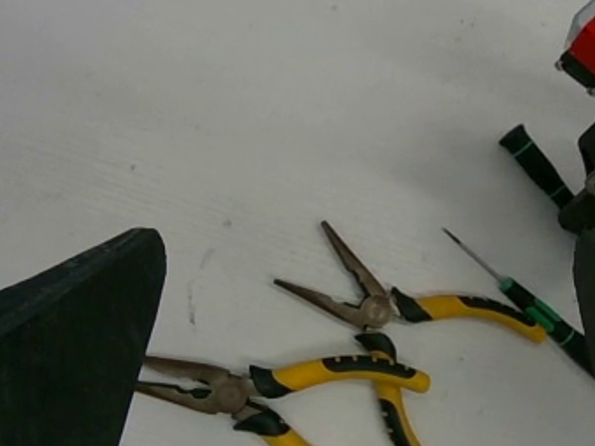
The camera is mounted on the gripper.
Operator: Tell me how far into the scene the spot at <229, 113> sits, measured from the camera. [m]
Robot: Approx. 0.41m
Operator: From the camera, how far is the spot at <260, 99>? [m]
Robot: Approx. 0.41m
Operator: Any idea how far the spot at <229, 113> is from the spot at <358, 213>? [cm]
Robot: Approx. 10cm
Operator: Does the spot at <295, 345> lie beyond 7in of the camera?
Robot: Yes
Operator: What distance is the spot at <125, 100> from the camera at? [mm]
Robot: Approx. 405mm
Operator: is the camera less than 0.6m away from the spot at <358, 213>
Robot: Yes
